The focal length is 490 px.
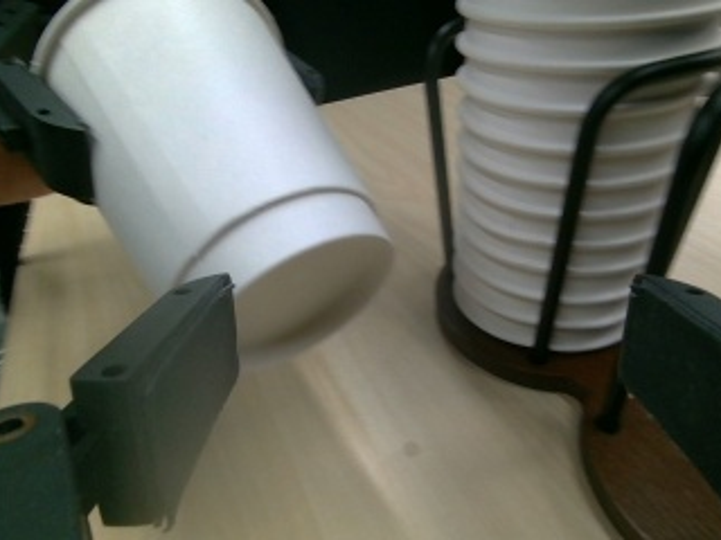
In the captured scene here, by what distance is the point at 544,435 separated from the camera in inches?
7.31

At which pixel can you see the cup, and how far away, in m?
[221, 169], 0.120 m

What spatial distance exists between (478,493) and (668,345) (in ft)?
0.363

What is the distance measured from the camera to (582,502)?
6.44 inches

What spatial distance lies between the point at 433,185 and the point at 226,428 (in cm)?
22.6

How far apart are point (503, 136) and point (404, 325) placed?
0.367 ft

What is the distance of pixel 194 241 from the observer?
0.119 meters

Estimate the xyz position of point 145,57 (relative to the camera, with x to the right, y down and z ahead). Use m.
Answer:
(-0.055, -0.054, 0.127)

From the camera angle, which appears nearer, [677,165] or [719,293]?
[677,165]

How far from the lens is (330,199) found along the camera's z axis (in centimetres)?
12.5

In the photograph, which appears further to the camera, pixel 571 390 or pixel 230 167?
pixel 571 390

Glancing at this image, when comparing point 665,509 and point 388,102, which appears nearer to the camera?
point 665,509

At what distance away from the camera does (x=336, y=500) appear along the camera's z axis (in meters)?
0.175

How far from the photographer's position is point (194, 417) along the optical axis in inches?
3.16

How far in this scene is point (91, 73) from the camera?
0.130 m

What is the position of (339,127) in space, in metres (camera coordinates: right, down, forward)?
(-0.020, -0.138, 0.472)

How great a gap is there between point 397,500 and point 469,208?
113 mm

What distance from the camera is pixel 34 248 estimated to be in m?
0.342
